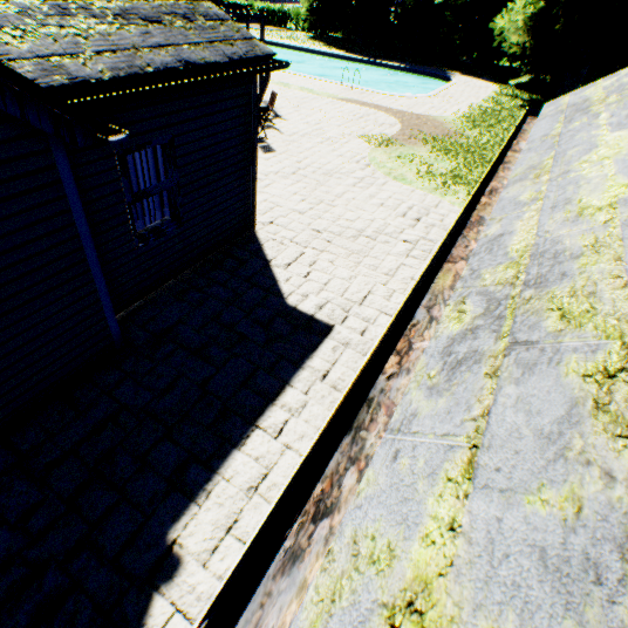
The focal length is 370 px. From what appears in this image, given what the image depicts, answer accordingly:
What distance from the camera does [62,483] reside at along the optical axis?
416cm

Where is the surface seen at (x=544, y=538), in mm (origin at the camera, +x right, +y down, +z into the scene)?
(449, 437, 794)

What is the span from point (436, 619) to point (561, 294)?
1.15 m

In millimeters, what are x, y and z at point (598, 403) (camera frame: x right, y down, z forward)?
(702, 218, 990)

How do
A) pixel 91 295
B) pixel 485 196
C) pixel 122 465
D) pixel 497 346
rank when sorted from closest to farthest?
pixel 497 346 → pixel 485 196 → pixel 122 465 → pixel 91 295

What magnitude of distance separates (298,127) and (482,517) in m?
15.6

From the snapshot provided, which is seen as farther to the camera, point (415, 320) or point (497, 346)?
point (415, 320)

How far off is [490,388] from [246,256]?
6952 mm

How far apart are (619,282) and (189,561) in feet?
14.0

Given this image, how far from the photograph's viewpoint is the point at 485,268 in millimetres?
1873

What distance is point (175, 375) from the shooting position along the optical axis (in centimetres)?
537

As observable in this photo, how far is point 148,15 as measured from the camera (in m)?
4.64

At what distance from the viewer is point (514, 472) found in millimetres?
933

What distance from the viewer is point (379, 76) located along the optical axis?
28594mm

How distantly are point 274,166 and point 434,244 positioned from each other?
5.48 m

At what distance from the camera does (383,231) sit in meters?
9.11

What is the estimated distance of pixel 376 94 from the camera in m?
19.9

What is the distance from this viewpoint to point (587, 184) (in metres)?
2.19

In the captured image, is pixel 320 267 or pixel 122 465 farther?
pixel 320 267

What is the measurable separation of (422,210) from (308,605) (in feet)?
34.0

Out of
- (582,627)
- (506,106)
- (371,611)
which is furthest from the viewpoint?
(506,106)

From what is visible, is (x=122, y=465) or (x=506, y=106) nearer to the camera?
(x=122, y=465)

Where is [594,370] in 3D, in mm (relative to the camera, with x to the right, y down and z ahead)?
(759, 149, 1079)
